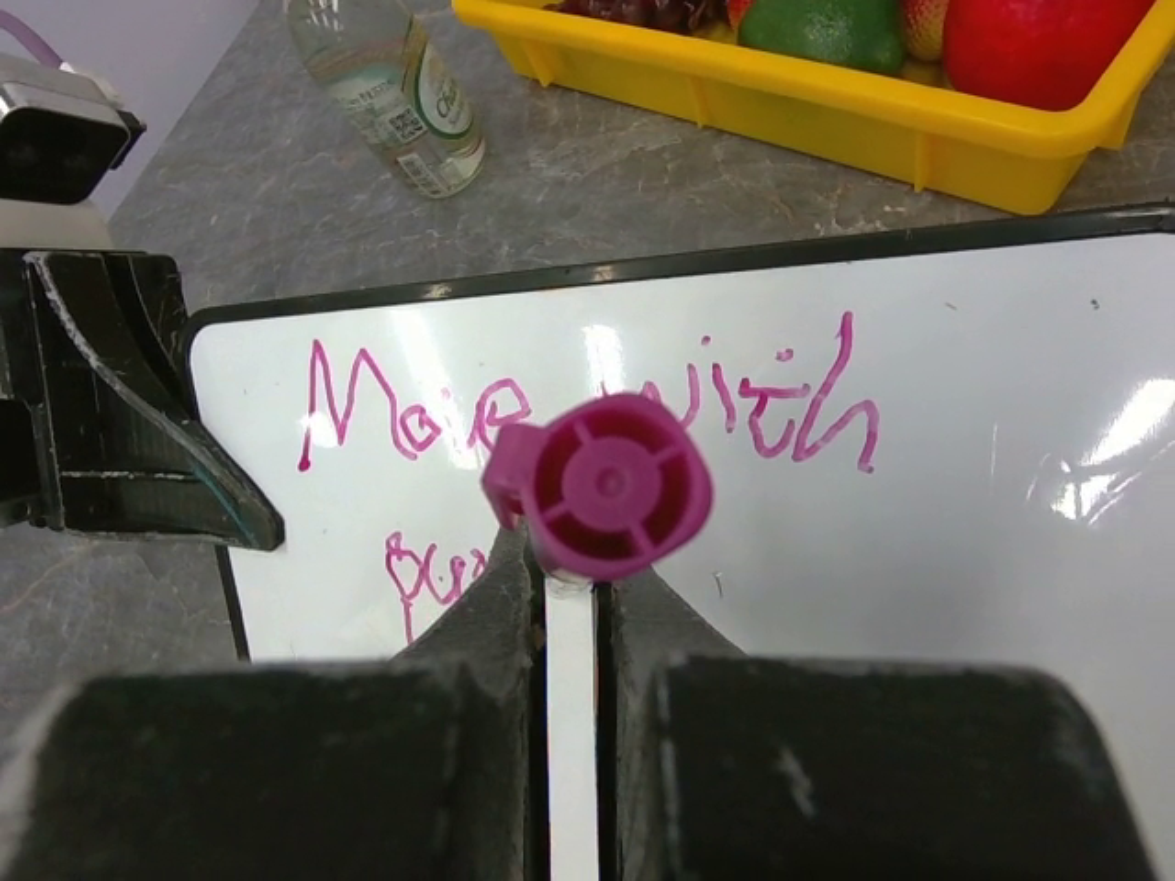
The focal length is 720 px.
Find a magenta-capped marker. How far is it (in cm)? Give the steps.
Pixel: (610, 485)
Edges: (575, 409), (623, 575)
Span in pixels = √((623 - 575)² + (575 - 409)²) = 173 px
Physical span ≈ 1.7 cm
Depth = focal length · physical span / span in pixels = 720 · 1.7 / 173 = 7.1 cm
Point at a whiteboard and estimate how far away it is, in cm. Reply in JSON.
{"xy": [931, 432], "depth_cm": 16.4}
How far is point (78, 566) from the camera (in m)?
0.444
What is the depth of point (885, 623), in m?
0.176
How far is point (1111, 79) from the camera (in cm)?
24.7
